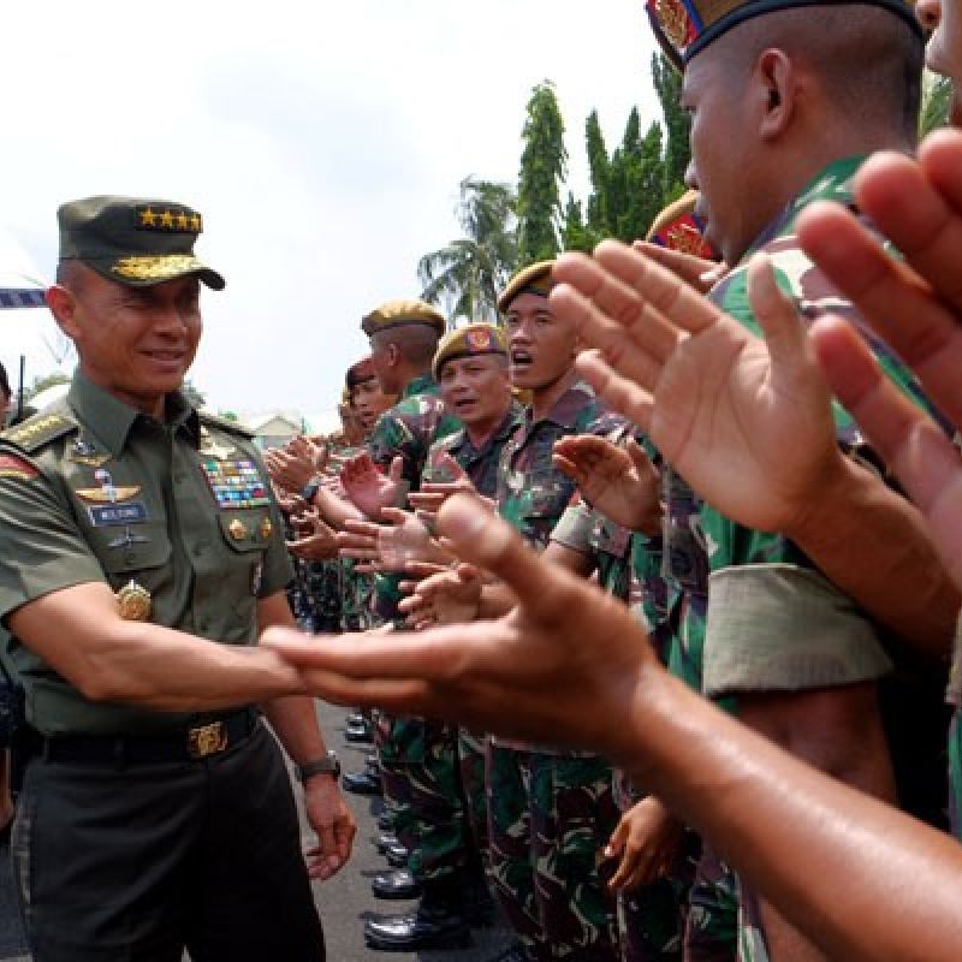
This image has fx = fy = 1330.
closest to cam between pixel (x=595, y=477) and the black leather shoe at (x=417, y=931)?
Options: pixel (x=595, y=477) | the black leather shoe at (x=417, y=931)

pixel (x=595, y=477)

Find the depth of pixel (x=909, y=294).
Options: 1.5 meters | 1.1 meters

1.1 meters

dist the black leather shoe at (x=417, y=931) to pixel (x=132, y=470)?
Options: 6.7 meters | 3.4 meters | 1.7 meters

1.7 meters

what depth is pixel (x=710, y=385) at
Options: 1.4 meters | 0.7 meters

1.4 meters

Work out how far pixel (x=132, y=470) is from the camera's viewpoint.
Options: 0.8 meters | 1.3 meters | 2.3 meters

2.3 meters

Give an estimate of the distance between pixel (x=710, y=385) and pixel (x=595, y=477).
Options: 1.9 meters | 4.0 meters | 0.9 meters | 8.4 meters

0.9 meters

